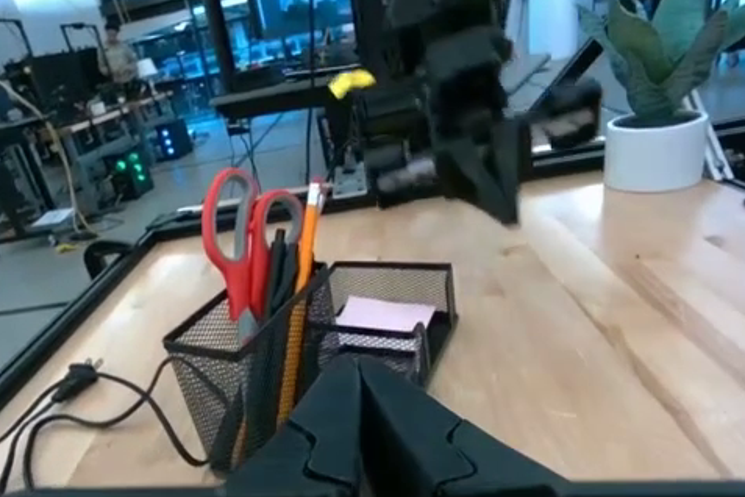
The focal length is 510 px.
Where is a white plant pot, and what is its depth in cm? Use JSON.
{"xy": [653, 155], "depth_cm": 55.5}
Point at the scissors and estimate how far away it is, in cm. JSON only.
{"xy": [244, 269], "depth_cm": 30.4}
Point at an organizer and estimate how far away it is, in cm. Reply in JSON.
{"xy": [230, 372], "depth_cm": 26.5}
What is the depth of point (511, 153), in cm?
37.2
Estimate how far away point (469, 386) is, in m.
0.34
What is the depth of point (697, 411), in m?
0.28
